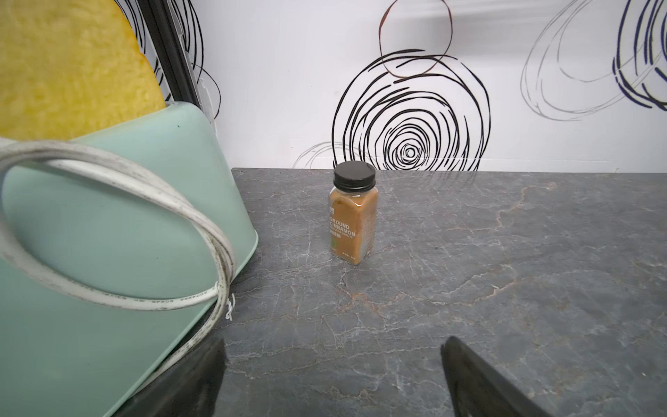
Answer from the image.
In this picture, how far from the camera is the spot at 401,237, in m? Digits only.
Answer:
0.31
Depth reading at the spot at 527,249, in m? Digits only.
Answer:
0.29
Report the depth value at the spot at 527,119. Measure in m. Digits only.
Answer:
0.44
the depth at the spot at 189,276, in m? Digits only.
Answer:
0.19
Say which is nearer to the lens: the spot at 597,316 or the spot at 142,294.
Answer:
spot at 142,294
Can you tell how far the spot at 78,27 is from the camera, in m? Digits only.
Answer:
0.13
